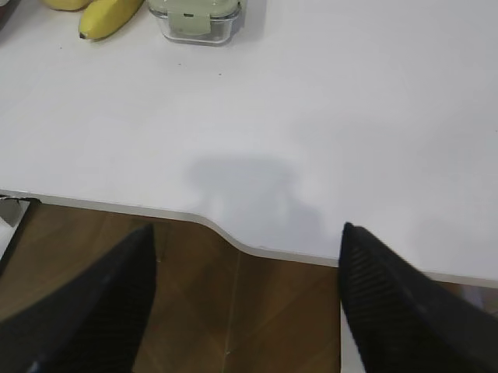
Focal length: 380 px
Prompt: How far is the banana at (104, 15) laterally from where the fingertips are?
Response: 15.7 cm left

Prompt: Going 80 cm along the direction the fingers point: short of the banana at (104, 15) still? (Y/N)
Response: N

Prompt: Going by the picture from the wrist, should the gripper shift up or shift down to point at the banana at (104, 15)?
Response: Up

